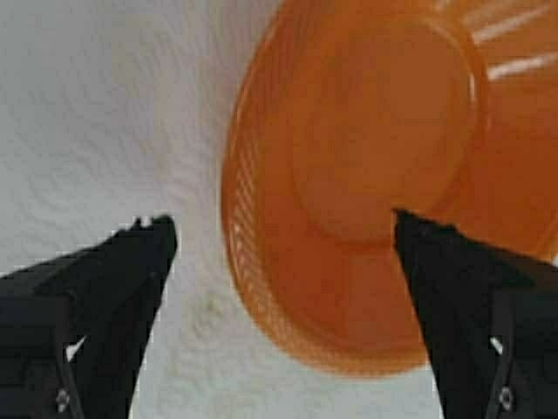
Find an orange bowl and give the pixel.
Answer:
(375, 167)

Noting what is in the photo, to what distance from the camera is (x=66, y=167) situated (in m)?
0.170

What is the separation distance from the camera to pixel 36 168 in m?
0.166
